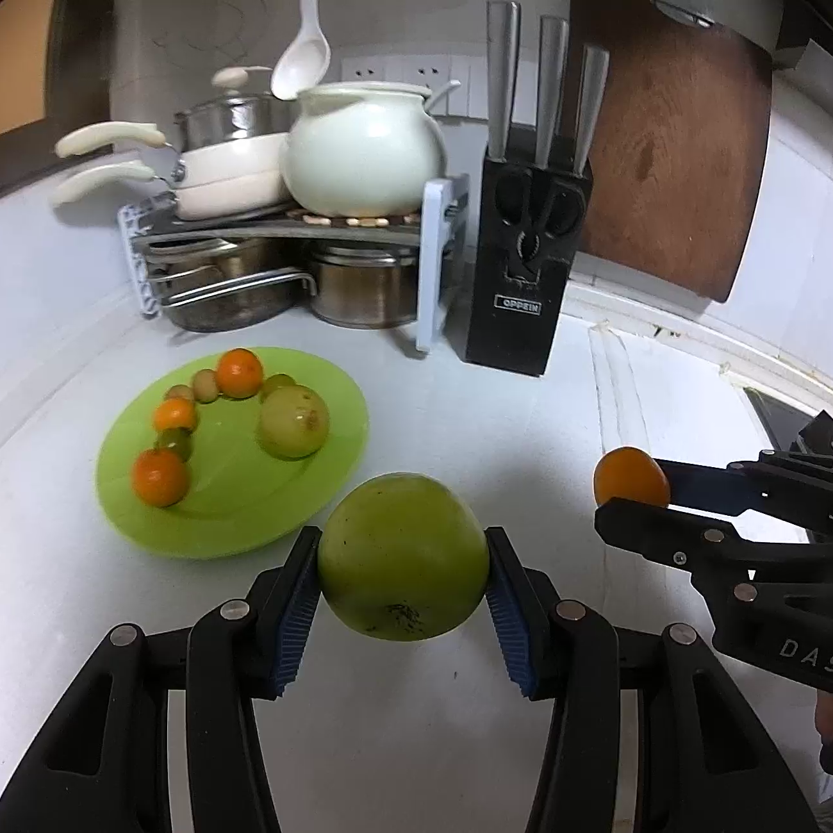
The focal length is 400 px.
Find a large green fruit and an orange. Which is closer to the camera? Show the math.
Large green fruit: pixel (402, 556), depth ≈ 9.0 cm
Orange: pixel (630, 479), depth ≈ 13.0 cm
Depths: 9.0 < 13.0
Closer to the camera: large green fruit
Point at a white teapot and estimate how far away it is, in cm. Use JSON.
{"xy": [364, 153], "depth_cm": 25.6}
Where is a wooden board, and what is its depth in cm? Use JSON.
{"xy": [675, 148], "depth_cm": 27.5}
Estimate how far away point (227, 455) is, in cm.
27.4
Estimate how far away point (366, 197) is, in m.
0.288
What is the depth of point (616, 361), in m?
0.406
